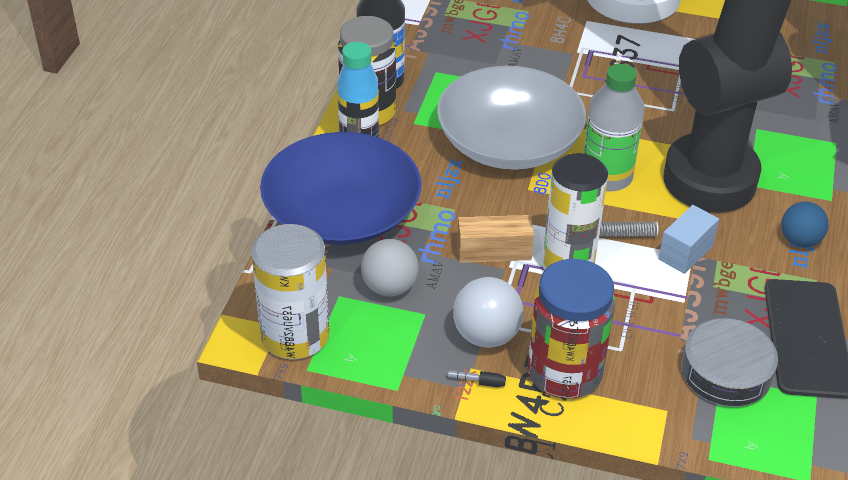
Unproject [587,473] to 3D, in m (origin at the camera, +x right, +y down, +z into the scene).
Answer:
(0.272, 0.389, 2.218)

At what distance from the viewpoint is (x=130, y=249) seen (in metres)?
2.58

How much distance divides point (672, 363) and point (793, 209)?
22.5 centimetres

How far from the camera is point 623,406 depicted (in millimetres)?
1229

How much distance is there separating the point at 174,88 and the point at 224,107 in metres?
0.13

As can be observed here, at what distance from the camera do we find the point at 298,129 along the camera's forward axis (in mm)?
2838

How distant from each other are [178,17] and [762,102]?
1.88m

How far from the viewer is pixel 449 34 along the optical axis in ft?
5.37

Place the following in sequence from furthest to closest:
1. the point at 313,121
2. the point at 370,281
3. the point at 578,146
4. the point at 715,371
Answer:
the point at 313,121, the point at 578,146, the point at 370,281, the point at 715,371

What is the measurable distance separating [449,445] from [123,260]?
754mm

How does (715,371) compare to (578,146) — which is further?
(578,146)

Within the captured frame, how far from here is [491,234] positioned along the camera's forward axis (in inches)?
52.63

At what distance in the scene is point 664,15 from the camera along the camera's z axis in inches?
65.19

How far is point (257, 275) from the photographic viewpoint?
1.20 meters

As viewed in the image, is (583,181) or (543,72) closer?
(583,181)

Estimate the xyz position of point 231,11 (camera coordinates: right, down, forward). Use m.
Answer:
(-0.454, -0.539, 3.141)

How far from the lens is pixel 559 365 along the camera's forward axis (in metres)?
1.20
